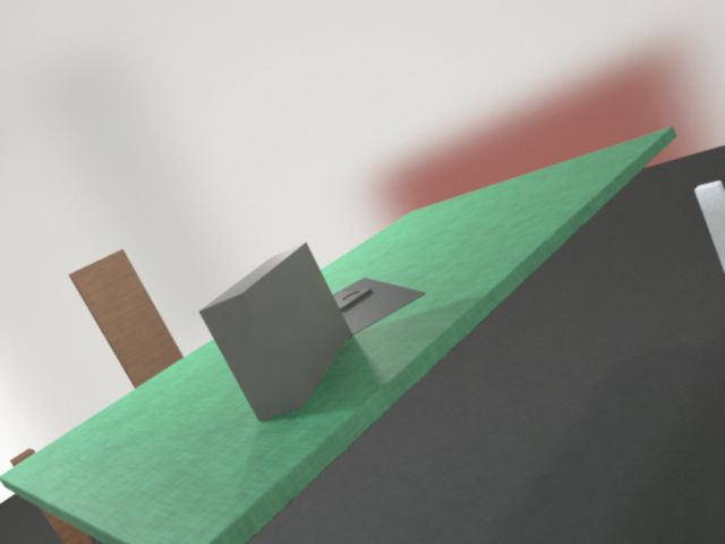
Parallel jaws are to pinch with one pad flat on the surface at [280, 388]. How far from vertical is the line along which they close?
90 deg
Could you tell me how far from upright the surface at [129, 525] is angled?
90 deg
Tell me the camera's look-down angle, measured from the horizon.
11 deg
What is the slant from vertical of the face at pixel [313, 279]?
0 deg
